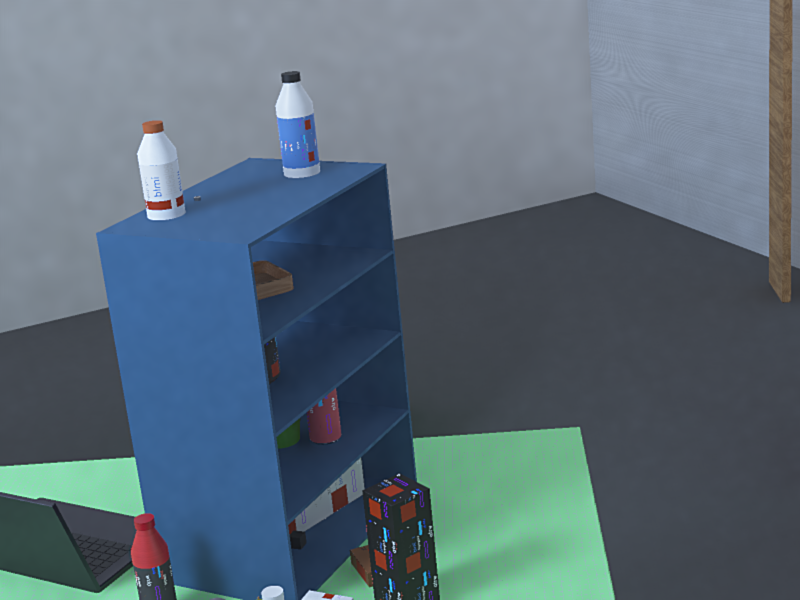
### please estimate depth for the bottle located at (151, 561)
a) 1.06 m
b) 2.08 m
b

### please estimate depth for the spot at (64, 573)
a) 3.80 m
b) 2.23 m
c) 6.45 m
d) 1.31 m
b

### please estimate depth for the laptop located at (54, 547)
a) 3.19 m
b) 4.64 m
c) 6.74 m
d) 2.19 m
d

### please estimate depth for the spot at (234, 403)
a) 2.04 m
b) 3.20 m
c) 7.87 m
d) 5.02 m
a

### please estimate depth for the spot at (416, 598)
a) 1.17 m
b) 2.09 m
b

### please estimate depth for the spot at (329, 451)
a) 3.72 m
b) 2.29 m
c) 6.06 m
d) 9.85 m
b

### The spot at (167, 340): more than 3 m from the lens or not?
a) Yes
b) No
b

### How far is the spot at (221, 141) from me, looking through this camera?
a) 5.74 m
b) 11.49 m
a

